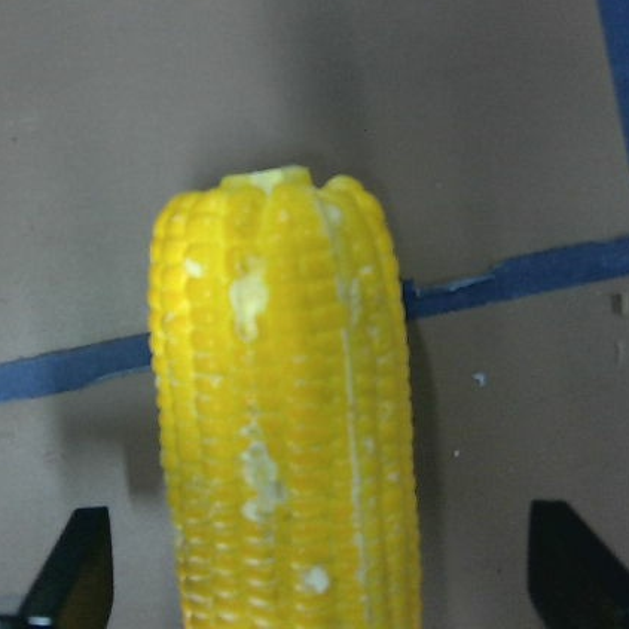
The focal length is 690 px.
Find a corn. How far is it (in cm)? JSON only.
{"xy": [281, 357], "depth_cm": 12.0}
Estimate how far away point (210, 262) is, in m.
0.12
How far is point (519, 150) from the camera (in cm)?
16.6
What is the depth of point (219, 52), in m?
0.17
